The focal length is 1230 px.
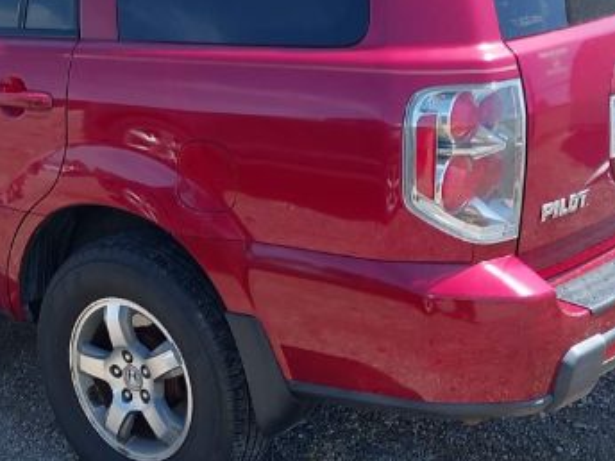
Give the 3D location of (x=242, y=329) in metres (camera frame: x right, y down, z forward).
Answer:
(-0.17, 0.26, 3.27)

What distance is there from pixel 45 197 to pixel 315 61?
104 centimetres

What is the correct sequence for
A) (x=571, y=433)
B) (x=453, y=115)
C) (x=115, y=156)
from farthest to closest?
(x=571, y=433) > (x=115, y=156) > (x=453, y=115)

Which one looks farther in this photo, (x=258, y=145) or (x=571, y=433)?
(x=571, y=433)

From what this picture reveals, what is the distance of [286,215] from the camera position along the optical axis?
3086 mm

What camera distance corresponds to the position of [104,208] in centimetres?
359

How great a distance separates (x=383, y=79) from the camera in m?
2.90

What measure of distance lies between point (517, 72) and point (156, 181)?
0.99 m

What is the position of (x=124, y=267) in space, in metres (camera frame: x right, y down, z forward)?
(-0.51, 0.10, 3.42)

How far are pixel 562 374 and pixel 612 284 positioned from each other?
34 cm

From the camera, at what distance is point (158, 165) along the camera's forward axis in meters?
3.30

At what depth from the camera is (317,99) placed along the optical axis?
2.98m

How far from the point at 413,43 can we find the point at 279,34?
38 cm

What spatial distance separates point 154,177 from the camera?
3.30 meters

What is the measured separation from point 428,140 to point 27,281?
1564 millimetres

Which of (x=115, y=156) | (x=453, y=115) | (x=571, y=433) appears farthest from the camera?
(x=571, y=433)

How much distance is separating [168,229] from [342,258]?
1.78 ft

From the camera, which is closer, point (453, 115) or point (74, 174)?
point (453, 115)

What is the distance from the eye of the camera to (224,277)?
325 cm

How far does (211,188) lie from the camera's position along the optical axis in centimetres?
321

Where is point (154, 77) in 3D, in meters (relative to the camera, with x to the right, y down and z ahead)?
(-0.41, -0.41, 3.28)

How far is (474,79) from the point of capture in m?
2.86
